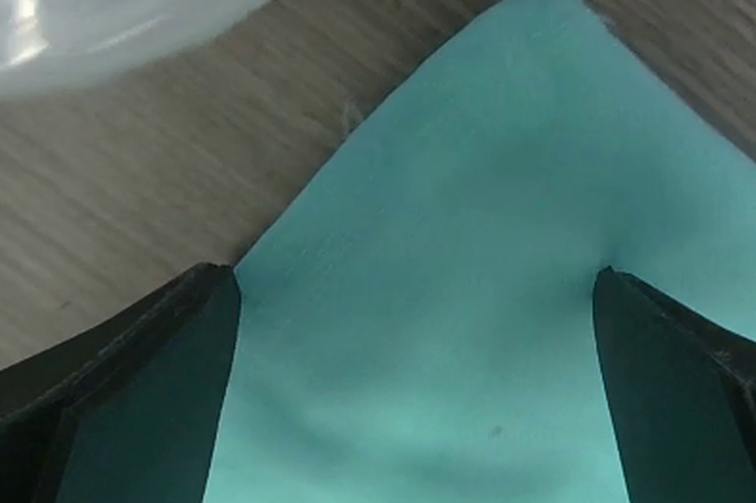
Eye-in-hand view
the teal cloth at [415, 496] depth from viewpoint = 16.7 cm
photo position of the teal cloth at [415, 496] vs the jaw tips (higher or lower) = lower
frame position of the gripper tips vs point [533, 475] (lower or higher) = higher
